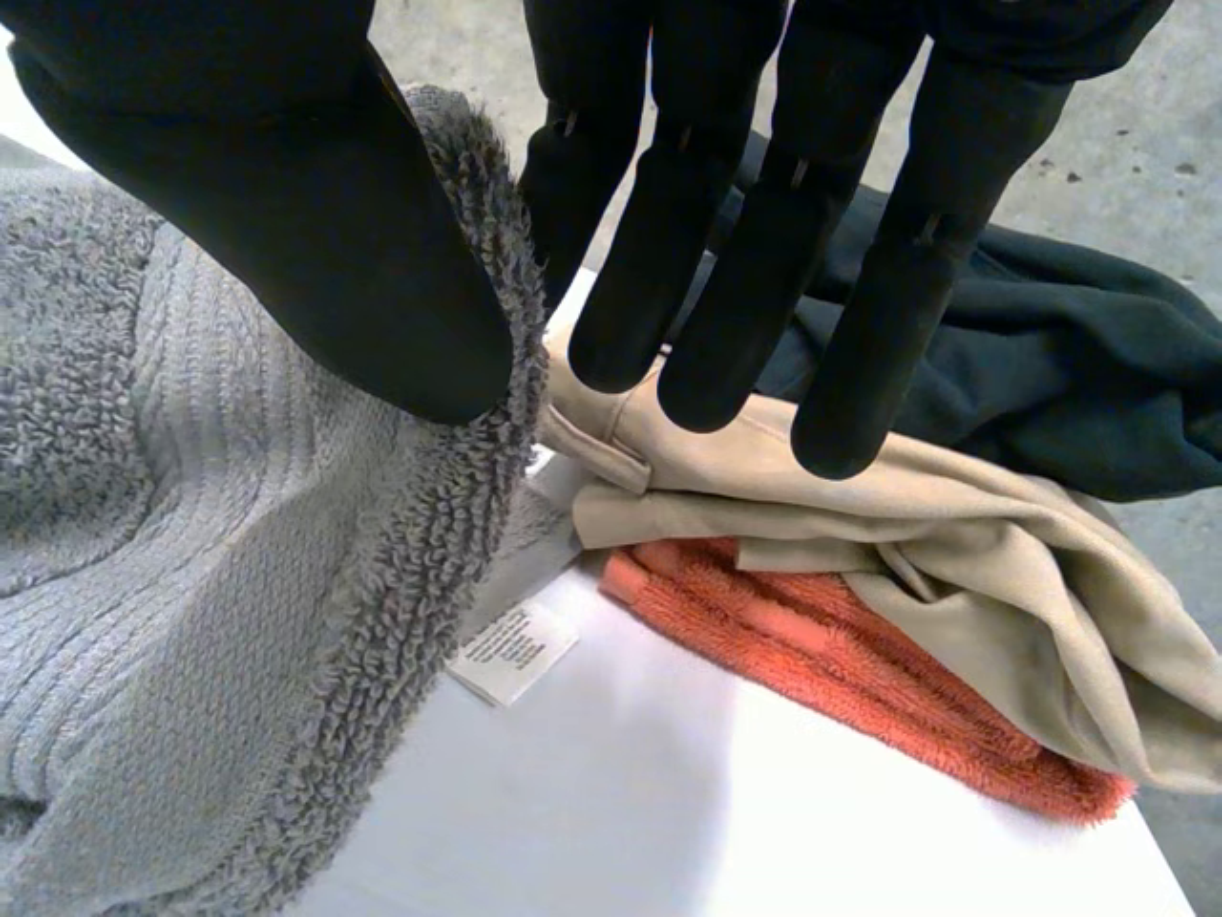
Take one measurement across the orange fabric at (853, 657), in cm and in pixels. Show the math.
Actual size ≈ 18.3 cm
Opposite edges: (630, 548), (1131, 793)
Size in pixels = √((1131 − 630)² + (793 − 548)²) = 558 px
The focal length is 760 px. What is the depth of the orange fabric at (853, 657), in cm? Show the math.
Distance = focal length × actual size / size in pixels = 760 × 18.3 / 558 = 24.9 cm
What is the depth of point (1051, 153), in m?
0.555
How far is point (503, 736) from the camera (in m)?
0.207
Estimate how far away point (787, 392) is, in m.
0.253
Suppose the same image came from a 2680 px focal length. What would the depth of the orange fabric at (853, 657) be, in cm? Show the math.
Distance = focal length × actual size / size in pixels = 2680 × 18.3 / 558 = 87.9 cm
